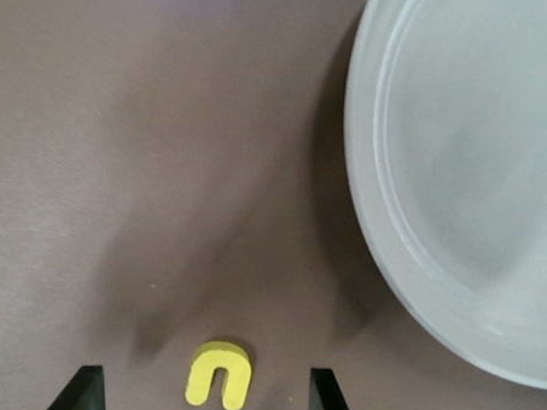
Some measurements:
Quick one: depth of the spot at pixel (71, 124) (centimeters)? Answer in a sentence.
The spot at pixel (71, 124) sits about 16.2 cm away.
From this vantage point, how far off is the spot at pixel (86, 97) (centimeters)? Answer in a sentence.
Its depth is about 16.2 cm.
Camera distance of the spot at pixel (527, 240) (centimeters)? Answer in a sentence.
It's 18.9 cm away.
